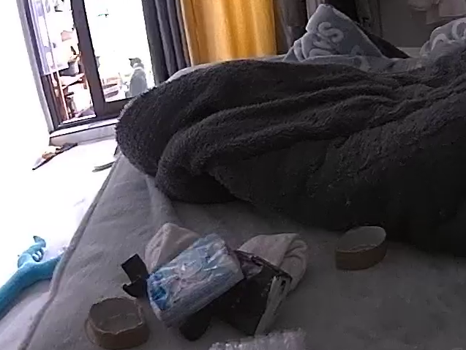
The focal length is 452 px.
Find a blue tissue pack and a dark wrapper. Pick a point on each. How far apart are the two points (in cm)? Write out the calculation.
Blue tissue pack: at (195, 279), depth ≈ 34.2 cm
Dark wrapper: at (259, 297), depth ≈ 34.1 cm
Difference in the image plane ≈ 5.1 cm
Depth difference = 34.2 − 34.1 = 0.1 cm
Total distance = √(difference in the image plane² + depth difference²) = √(5.1² + 0.1²) = 5.1 cm
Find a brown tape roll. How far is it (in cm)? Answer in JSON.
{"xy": [118, 321], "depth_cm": 34.8}
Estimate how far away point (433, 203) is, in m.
0.400
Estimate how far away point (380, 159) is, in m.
0.413
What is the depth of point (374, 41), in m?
0.884
